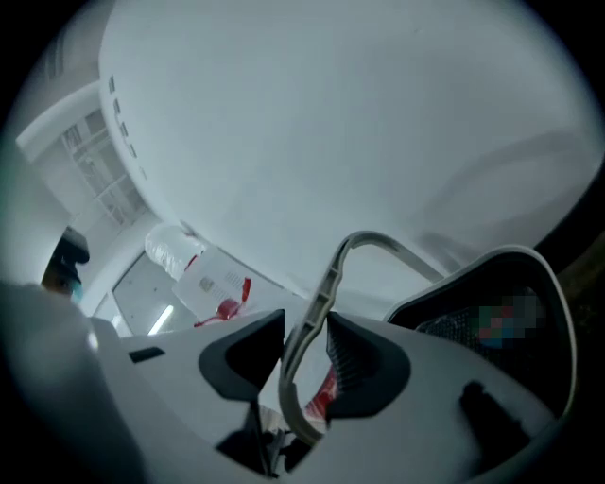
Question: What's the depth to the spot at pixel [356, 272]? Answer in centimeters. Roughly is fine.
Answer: It's about 26 centimeters away.

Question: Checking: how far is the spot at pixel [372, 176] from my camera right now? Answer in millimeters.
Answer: About 132 millimeters.

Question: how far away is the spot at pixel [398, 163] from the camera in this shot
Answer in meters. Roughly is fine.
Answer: 0.11 meters from the camera.

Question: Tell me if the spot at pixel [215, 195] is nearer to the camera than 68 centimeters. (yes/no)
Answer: yes

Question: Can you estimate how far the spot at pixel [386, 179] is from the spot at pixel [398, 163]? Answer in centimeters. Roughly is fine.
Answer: approx 2 centimeters

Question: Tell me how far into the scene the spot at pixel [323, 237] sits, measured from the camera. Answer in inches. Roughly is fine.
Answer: The camera is 9 inches from the spot at pixel [323, 237].

